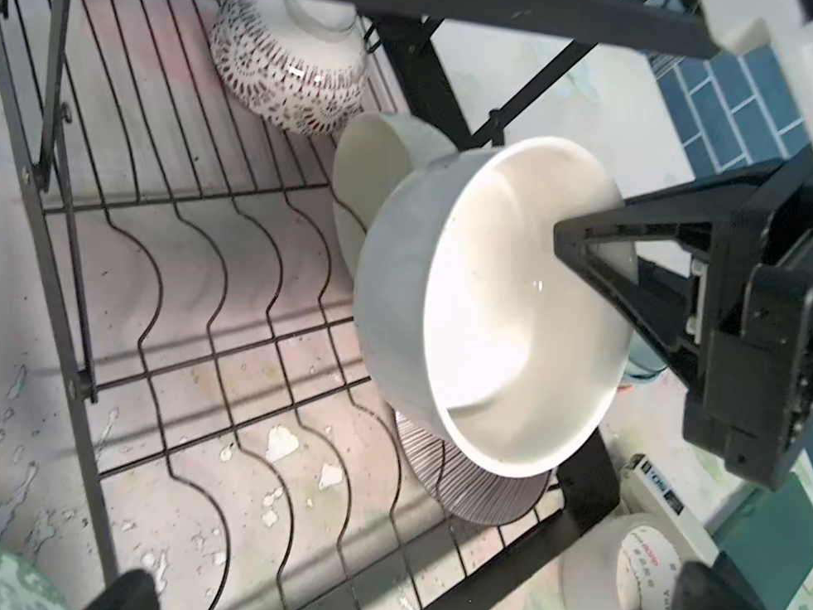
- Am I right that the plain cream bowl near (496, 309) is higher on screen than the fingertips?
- Yes.
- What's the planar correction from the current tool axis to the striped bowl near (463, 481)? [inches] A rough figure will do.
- Right 1 inch, then down 7 inches.
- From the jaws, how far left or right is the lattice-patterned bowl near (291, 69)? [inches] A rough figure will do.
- Left 3 inches.
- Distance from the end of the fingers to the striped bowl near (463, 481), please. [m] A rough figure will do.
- About 0.27 meters.
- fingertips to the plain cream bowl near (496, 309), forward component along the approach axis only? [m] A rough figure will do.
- About 0.14 meters.
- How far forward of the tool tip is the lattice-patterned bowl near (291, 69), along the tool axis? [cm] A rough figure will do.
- About 31 centimeters.
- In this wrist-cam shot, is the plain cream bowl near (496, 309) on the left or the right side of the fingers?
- Right.
